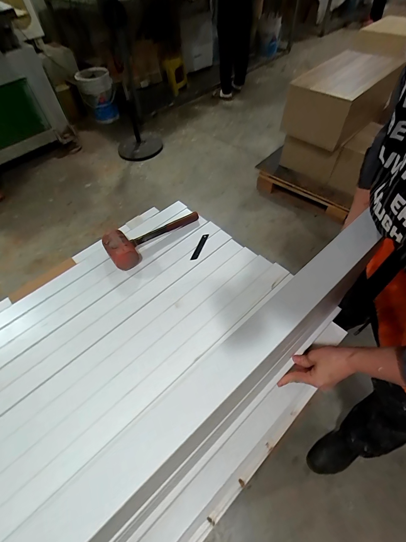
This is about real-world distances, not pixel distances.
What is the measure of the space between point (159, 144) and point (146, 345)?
2093mm

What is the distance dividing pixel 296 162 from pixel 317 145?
0.139 meters

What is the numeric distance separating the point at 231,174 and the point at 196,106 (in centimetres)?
108.8

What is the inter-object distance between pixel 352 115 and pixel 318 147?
31.9 cm

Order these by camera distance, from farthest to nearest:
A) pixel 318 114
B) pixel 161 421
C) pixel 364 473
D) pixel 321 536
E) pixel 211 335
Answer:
pixel 318 114 → pixel 364 473 → pixel 321 536 → pixel 211 335 → pixel 161 421

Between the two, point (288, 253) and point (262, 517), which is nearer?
point (262, 517)

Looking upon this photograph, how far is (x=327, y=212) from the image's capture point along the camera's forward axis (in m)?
1.541

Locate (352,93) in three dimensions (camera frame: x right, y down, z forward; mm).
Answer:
(716, -848, 1255)

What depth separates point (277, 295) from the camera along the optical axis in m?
0.338

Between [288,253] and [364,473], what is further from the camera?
[288,253]

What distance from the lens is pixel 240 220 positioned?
1.665 metres

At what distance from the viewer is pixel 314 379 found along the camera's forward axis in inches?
18.62

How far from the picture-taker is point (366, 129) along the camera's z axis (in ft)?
4.502

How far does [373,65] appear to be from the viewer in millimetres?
1335

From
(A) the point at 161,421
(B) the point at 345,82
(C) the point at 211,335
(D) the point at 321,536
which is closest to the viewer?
(A) the point at 161,421

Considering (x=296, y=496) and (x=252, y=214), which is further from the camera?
(x=252, y=214)

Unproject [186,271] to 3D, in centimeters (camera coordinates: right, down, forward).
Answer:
(-4.4, 0.1, 68.6)

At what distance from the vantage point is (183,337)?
0.578 meters

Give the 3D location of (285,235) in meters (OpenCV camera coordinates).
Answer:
(0.499, -0.213, 1.579)

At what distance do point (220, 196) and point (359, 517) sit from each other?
1637 millimetres

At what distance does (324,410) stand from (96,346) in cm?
90.2

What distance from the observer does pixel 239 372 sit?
11.45 inches

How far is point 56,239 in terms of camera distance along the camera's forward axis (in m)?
1.786
